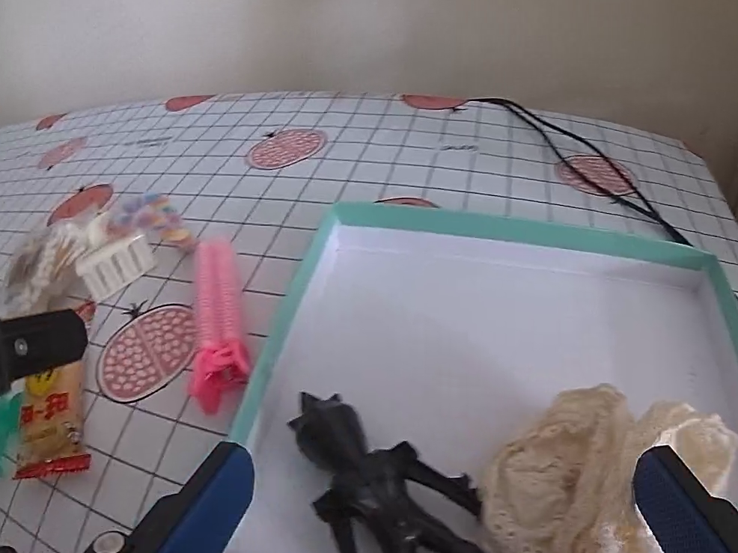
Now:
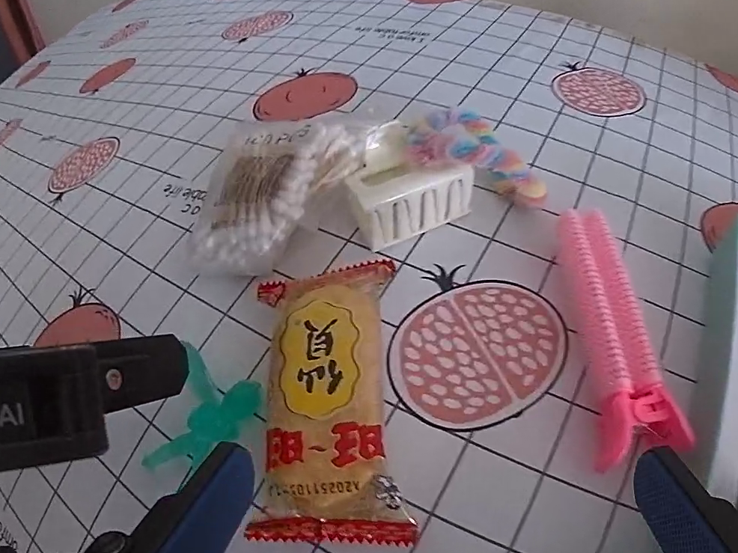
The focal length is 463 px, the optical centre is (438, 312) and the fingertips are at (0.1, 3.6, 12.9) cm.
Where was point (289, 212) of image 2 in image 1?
[38, 283]
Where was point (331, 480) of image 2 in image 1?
[44, 429]
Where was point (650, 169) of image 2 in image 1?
[304, 197]
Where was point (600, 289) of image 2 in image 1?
[206, 290]
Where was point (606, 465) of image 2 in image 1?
[210, 407]
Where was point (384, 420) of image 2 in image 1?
[89, 402]
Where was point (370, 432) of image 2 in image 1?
[62, 397]
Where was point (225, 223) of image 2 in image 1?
[10, 299]
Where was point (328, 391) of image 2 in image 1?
[46, 379]
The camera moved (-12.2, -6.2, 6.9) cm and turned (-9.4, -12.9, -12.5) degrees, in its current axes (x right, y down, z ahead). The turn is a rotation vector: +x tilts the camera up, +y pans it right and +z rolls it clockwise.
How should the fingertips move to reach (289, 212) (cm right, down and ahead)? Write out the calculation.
Match in image 1: (38, 283)
Lens distortion: too large to triangulate
Depth ≈ 17.1 cm
Right of the camera ≈ -5.8 cm
Down from the camera ≈ -3.9 cm
From the fingertips = (right, down, depth) - fingertips = (-5.8, -3.9, 17.1) - (0.1, 3.6, 12.9) = (-5.9, -7.5, 4.2) cm
Between the fingers? no
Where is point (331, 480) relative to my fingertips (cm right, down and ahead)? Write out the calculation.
Match in image 1: (44, 429)
Lens distortion: large, but it has little effect on this depth
With the camera's turn undone = (44, 429) rotated by (9.4, 12.9, 12.5) degrees = (195, 277)
Disparity in y = 277 - 480 = -203 px
Pixels from centre = 277 - 312 = -35 px
Depth = (focal length × move down - pixels from centre × move ahead) / disparity = (463 × (-6.2) - (-35) × 6.9) / (-203) = (-2870.6 - (-241.5)) / (-203) = -2629.1 / (-203) = 13.0 cm
Right of the camera ≈ -3.2 cm
Down from the camera ≈ 5.1 cm
From the fingertips = (right, down, depth) - fingertips = (-3.2, 5.1, 13.0) - (0.1, 3.6, 12.9) = (-3.3, 1.5, 0.1) cm
Between the fingers? maybe
